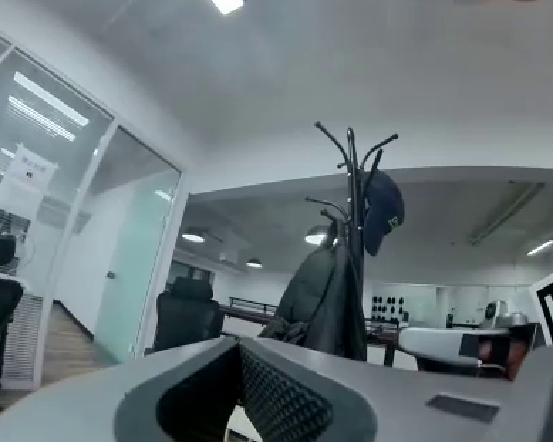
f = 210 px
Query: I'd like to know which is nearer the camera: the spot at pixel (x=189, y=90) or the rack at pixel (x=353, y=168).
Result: the rack at pixel (x=353, y=168)
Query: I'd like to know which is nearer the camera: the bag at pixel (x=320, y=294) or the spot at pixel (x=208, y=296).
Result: the bag at pixel (x=320, y=294)
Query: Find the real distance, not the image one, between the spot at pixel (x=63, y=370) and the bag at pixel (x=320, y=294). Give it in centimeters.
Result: 226.1 cm
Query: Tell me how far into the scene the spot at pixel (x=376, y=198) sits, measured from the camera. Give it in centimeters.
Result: 60.1 cm
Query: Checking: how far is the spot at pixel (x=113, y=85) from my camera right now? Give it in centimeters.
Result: 135.5 cm
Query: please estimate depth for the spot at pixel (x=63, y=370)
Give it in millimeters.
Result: 1032 mm
